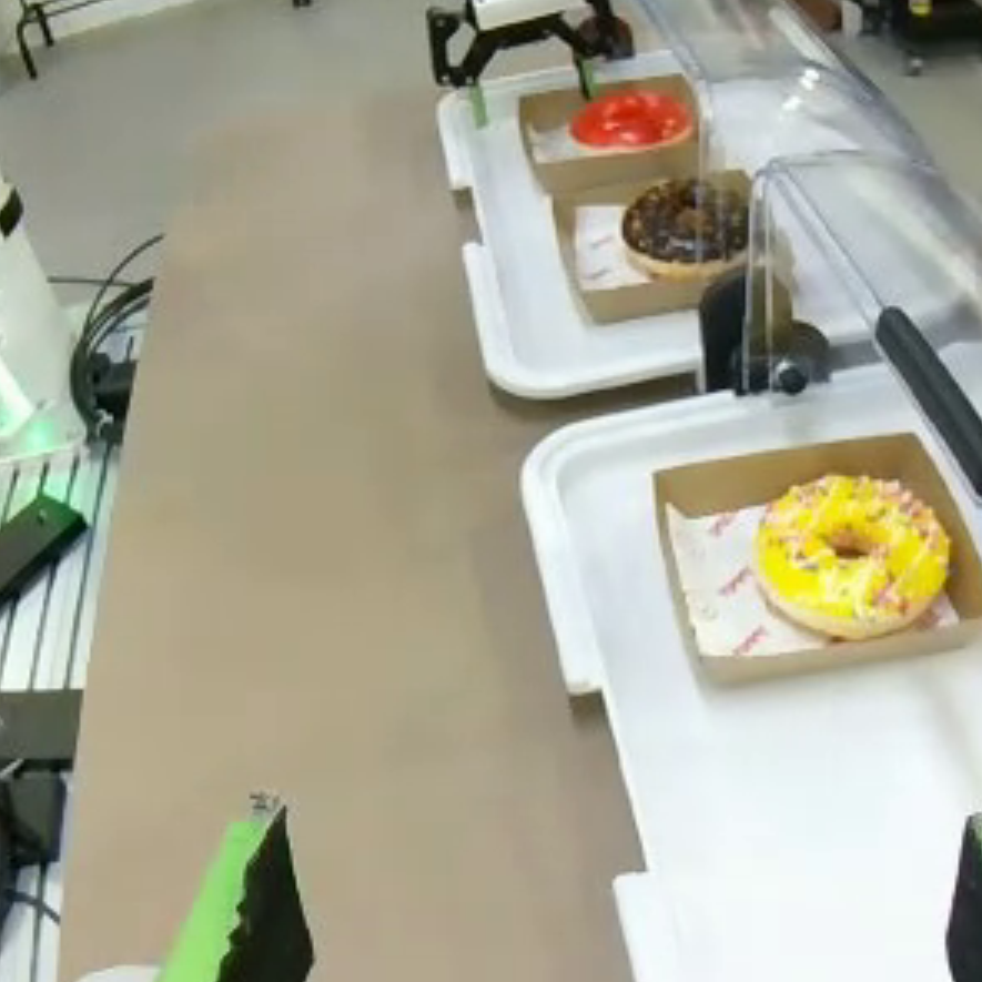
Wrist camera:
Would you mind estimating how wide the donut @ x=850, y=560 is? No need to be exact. The true width of the donut @ x=850, y=560 is 4 inches.
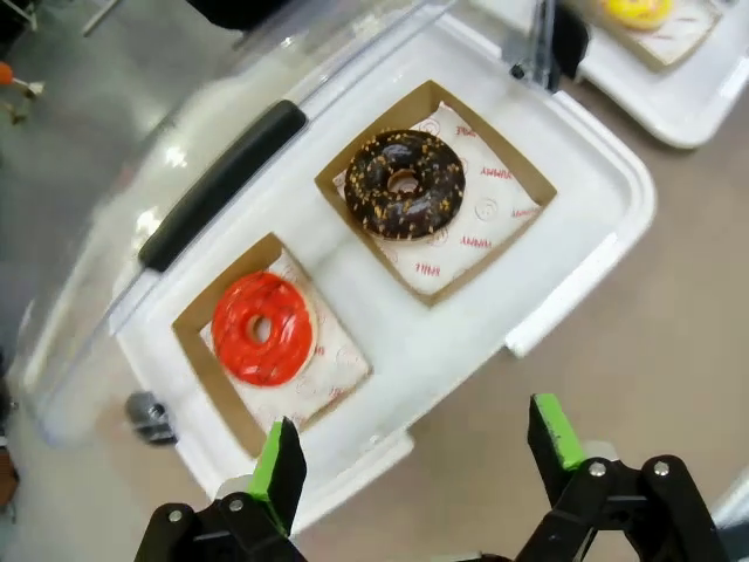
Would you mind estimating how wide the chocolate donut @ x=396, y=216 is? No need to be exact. The true width of the chocolate donut @ x=396, y=216 is 4 inches.
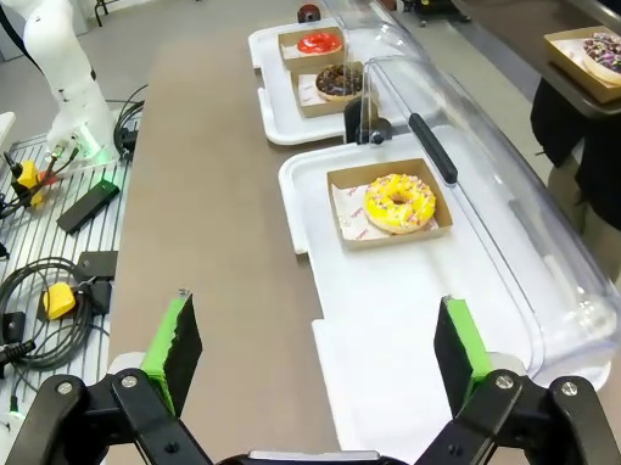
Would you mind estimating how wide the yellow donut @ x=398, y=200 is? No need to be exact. The true width of the yellow donut @ x=398, y=200 is 4 inches.
